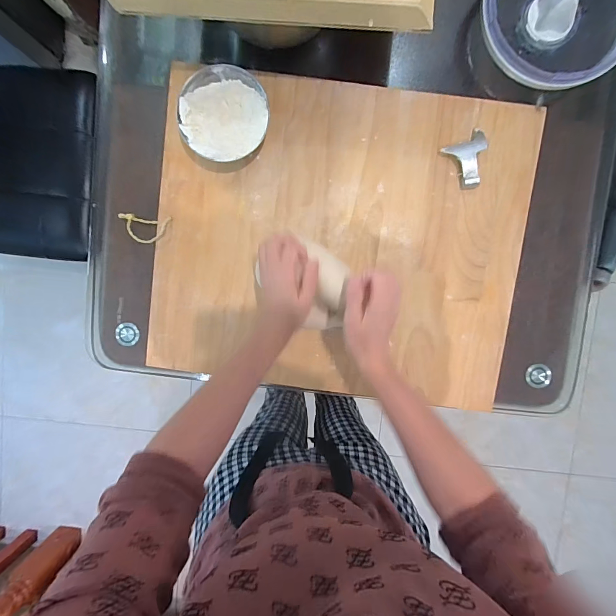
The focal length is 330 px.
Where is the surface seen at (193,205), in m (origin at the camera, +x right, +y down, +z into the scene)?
(-0.192, -0.172, 0.555)

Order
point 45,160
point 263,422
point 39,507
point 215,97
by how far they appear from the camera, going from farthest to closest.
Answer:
point 39,507, point 45,160, point 263,422, point 215,97

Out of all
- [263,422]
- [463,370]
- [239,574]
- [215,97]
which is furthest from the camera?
[263,422]

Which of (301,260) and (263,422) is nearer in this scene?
(301,260)

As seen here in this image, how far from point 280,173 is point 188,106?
166mm

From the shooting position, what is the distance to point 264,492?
456 millimetres

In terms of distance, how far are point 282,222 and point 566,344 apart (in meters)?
0.548

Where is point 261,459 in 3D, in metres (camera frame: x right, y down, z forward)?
(-0.079, 0.256, 0.558)

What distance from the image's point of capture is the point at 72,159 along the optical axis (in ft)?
3.056

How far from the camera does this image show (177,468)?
31.7cm

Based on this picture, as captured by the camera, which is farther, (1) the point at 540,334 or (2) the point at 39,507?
(2) the point at 39,507

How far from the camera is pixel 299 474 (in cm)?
44.9

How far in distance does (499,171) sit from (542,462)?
1316 millimetres

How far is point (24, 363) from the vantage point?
4.247 feet

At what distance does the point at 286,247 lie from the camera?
1.389 ft

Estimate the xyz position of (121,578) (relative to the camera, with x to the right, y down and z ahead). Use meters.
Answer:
(-0.121, 0.176, 0.215)

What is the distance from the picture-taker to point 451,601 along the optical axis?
216 mm

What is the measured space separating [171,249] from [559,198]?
68.7 cm

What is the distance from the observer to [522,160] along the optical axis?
539 mm

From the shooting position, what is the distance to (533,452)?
4.388 ft

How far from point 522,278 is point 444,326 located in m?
0.186

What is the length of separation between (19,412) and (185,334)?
47.44 inches

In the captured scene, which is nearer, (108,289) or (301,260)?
(301,260)
